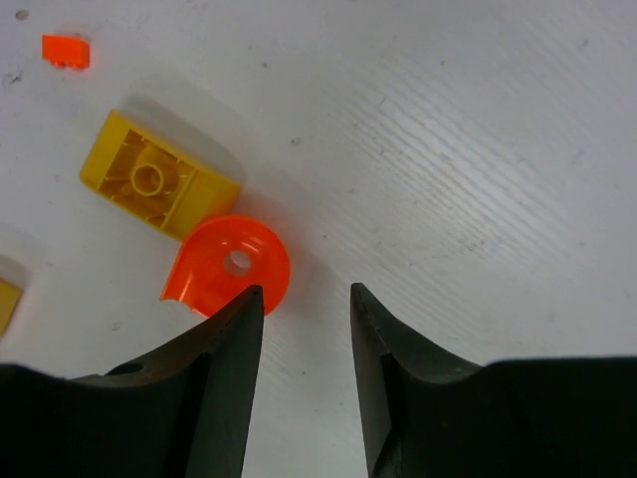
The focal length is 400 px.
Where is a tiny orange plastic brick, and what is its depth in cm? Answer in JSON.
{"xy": [63, 52], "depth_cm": 16.3}
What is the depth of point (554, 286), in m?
0.182
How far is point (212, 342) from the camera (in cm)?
9.1
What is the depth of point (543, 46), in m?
0.165
